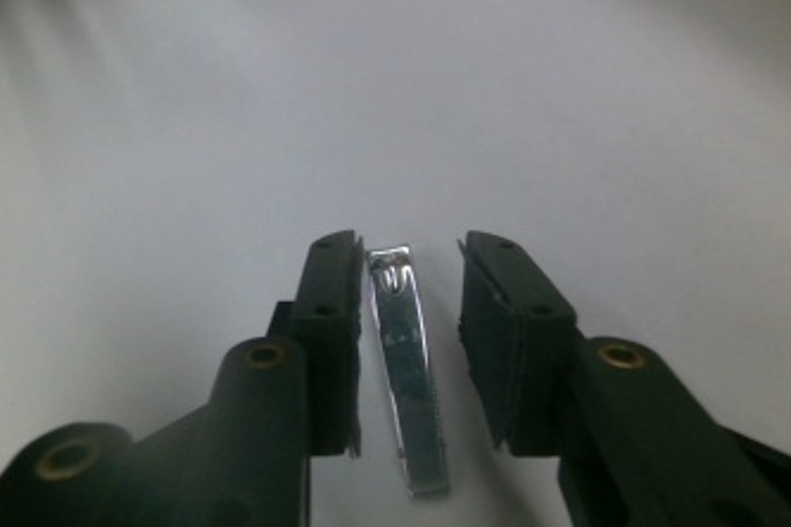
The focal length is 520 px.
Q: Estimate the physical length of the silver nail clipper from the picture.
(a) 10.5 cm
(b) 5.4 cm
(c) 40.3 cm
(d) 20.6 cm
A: b
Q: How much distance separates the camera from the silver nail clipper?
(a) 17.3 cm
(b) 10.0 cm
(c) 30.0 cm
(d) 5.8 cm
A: b
